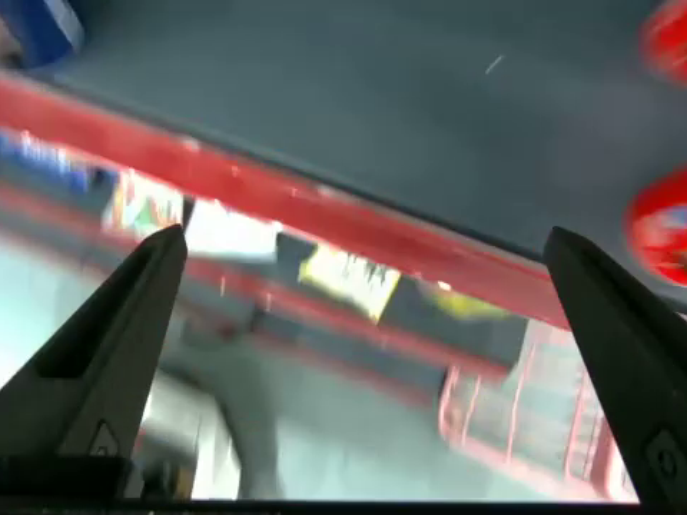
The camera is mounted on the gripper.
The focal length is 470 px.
range offset the point at x=405, y=442 behind the point at x=173, y=427: 8.4 in
the point at x=234, y=69 / the point at x=616, y=99 distance: 9.5 in
nearest pick (the point at x=616, y=99, the point at x=3, y=156): The point at x=616, y=99
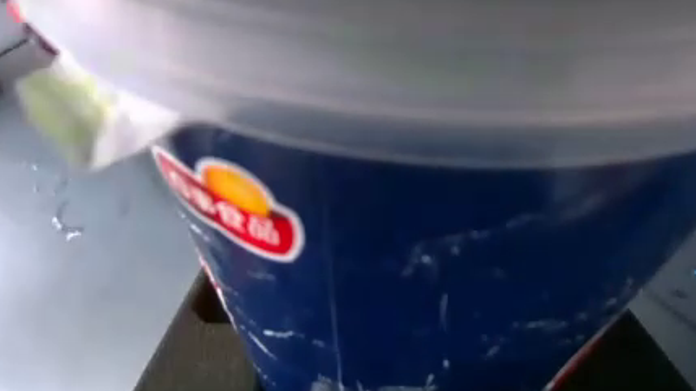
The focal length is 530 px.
the point at x=51, y=171 / the point at x=0, y=91 distance: 4.6 in
nearest pick (the point at x=5, y=103, the point at x=78, y=237): The point at x=78, y=237
